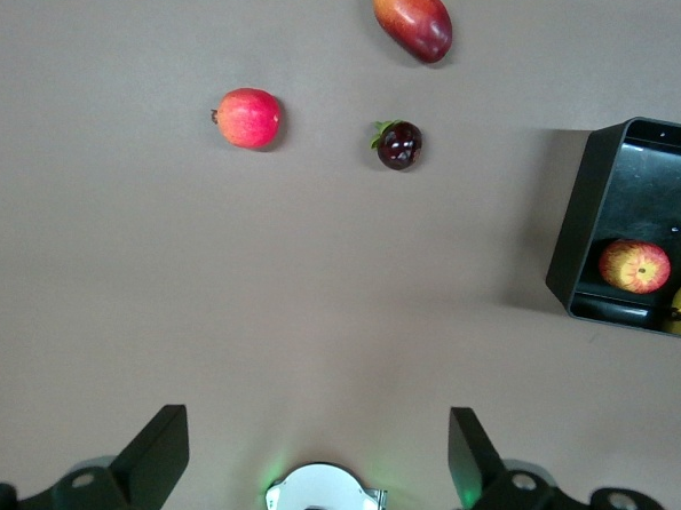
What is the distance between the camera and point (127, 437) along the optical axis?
0.742 m

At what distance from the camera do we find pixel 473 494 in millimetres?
116

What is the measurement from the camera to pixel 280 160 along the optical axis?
62.1 centimetres

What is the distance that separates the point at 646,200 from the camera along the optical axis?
598 millimetres

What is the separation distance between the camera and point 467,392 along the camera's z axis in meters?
0.680

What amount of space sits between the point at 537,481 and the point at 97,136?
0.693m

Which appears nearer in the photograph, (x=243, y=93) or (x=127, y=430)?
(x=243, y=93)

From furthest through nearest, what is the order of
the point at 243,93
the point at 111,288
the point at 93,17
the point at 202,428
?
the point at 202,428
the point at 111,288
the point at 93,17
the point at 243,93

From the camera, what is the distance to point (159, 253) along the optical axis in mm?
664

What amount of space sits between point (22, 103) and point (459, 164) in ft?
2.026

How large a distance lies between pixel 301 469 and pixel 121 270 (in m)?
0.426

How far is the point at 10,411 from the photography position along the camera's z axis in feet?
2.445

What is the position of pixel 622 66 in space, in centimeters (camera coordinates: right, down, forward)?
(36.2, -24.2, 56.4)

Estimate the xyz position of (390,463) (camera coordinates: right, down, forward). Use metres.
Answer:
(0.083, 0.342, 0.718)

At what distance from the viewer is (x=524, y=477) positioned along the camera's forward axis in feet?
0.338

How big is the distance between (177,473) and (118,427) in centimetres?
71.3

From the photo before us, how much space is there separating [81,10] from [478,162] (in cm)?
57.0

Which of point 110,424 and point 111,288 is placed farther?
point 110,424

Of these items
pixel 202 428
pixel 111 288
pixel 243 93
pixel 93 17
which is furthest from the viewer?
pixel 202 428

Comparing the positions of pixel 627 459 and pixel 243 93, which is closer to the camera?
pixel 243 93

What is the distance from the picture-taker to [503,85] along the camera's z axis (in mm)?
578

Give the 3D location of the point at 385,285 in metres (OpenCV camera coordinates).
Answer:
(0.066, 0.044, 0.651)

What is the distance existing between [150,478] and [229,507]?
0.751 m
